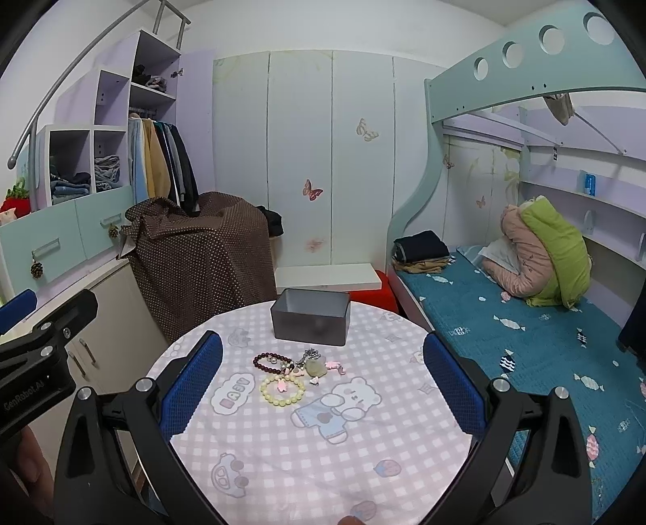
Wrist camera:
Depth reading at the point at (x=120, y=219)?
81.3 cm
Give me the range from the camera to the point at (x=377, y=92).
126.6 cm
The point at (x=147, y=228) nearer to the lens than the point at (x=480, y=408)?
no
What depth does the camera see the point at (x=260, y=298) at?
111.5 cm
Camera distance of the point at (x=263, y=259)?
115.6 cm
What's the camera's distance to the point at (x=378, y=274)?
163.0 cm
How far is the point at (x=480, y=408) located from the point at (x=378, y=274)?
160.8 cm
